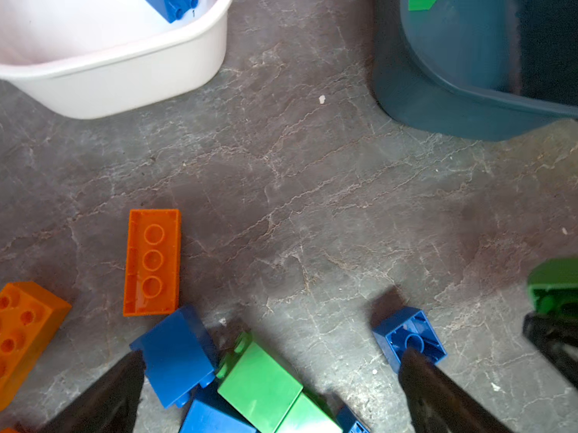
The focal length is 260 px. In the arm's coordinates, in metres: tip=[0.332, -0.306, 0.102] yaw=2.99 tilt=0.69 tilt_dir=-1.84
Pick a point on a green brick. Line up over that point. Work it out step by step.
Green brick: at (257, 387)
Where the gripper would land: (256, 323)
Error right in the picture ~ 0.000 m
Error up in the picture ~ -0.027 m
Picture right, in the arm's axes = (cos(yaw), sin(yaw)) = (cos(2.99), sin(2.99)) = (-0.989, 0.151)
Picture up, in the arm's axes = (-sin(yaw), cos(yaw)) = (-0.151, -0.989)
Move = error right * picture right + error up * picture up = 0.000 * (-0.989, 0.151) + (-0.027) * (-0.151, -0.989) = (0.004, 0.027) m
Goal = tip + move = (0.332, -0.306) + (0.004, 0.027) = (0.336, -0.279) m
Length of the move = sqrt(0.004**2 + 0.027**2) = 0.027 m
Lined up to begin with (within 0.02 m)? 0.027 >= 0.02, so no
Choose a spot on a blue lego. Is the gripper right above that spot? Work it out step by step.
Blue lego: at (175, 346)
Where the gripper would land: (256, 323)
Error right in the picture ~ -0.047 m
Error up in the picture ~ -0.006 m
Picture right, in the arm's axes = (cos(yaw), sin(yaw)) = (cos(2.99), sin(2.99)) = (-0.989, 0.151)
Picture up, in the arm's axes = (-sin(yaw), cos(yaw)) = (-0.151, -0.989)
Move = error right * picture right + error up * picture up = -0.047 * (-0.989, 0.151) + (-0.006) * (-0.151, -0.989) = (0.047, -0.001) m
Goal = tip + move = (0.332, -0.306) + (0.047, -0.001) = (0.379, -0.307) m
Length of the move = sqrt(0.047**2 + (-0.001)**2) = 0.047 m
Lined up (within 0.02 m)? 0.047 >= 0.02, so no
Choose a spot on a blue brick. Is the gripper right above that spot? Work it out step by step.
Blue brick: at (214, 427)
Where the gripper would land: (256, 323)
Error right in the picture ~ -0.023 m
Error up in the picture ~ -0.045 m
Picture right, in the arm's axes = (cos(yaw), sin(yaw)) = (cos(2.99), sin(2.99)) = (-0.989, 0.151)
Picture up, in the arm's axes = (-sin(yaw), cos(yaw)) = (-0.151, -0.989)
Move = error right * picture right + error up * picture up = -0.023 * (-0.989, 0.151) + (-0.045) * (-0.151, -0.989) = (0.030, 0.041) m
Goal = tip + move = (0.332, -0.306) + (0.030, 0.041) = (0.362, -0.265) m
Length of the move = sqrt(0.030**2 + 0.041**2) = 0.051 m
Lined up (within 0.02 m)? 0.051 >= 0.02, so no
